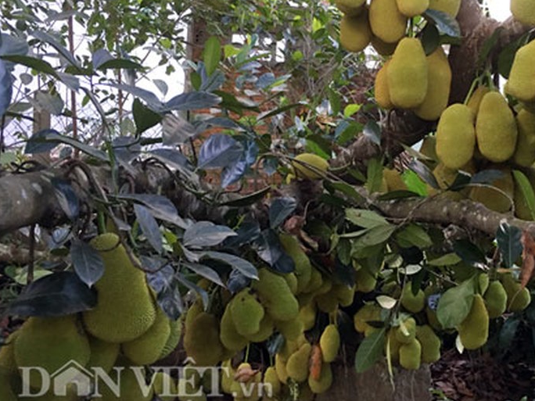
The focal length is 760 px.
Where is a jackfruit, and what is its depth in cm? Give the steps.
Position in the image: (119, 296)
Endpoints: (113, 234), (123, 341)
Span in pixels = √((123 − 113)² + (341 − 234)²) = 107 px
True span ≈ 33.6 cm
Distance = focal length × true span / span in pixels = 760 × 33.6 / 107 = 238.7 cm
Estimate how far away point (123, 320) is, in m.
2.346
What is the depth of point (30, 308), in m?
2.195
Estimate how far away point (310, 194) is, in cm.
398.0
